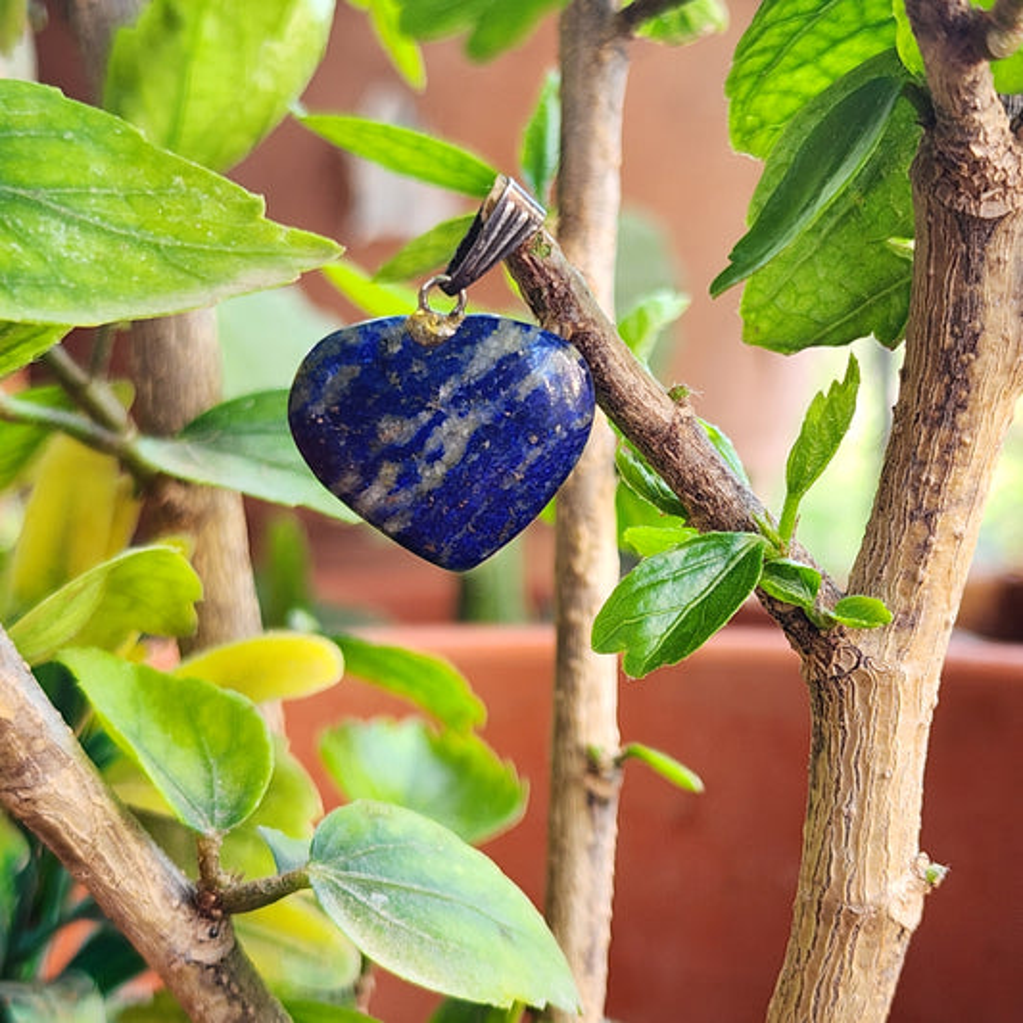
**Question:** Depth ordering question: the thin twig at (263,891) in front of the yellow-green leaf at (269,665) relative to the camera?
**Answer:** yes

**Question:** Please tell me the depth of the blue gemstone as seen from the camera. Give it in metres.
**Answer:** around 0.143 m

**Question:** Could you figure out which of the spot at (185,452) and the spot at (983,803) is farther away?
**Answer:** the spot at (983,803)

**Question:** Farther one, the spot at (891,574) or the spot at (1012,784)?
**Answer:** the spot at (1012,784)

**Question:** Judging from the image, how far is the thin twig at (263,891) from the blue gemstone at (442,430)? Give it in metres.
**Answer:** around 0.043 m

